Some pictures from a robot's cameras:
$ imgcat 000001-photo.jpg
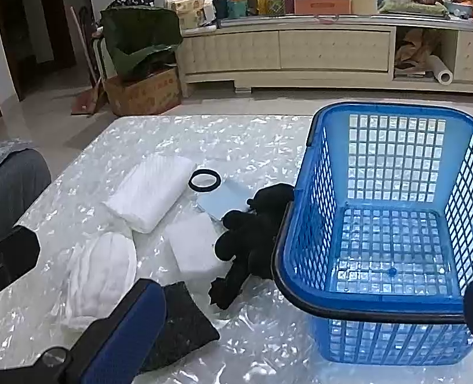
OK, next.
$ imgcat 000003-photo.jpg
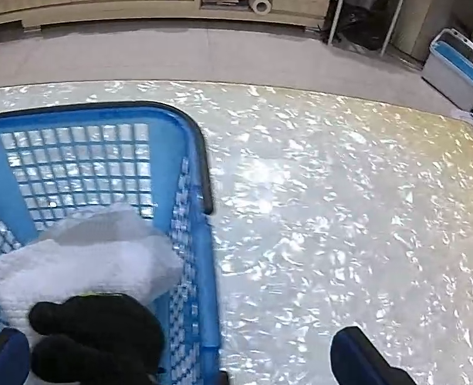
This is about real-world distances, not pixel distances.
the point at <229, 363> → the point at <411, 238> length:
22.6 cm
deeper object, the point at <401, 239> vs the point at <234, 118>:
the point at <234, 118>
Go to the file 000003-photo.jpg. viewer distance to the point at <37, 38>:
130.0 cm
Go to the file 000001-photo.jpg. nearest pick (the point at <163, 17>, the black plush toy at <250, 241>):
the black plush toy at <250, 241>
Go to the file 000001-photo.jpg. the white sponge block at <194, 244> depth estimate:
39.0 cm
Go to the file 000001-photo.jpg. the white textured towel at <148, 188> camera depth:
46.1 cm
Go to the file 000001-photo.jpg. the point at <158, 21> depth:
146.1 cm
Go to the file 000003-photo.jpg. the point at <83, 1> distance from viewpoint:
128.6 cm
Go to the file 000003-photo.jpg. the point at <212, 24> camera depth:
147.3 cm
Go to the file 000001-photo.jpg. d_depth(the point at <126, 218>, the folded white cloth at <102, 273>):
6.3 cm
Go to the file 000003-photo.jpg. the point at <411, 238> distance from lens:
34.2 cm
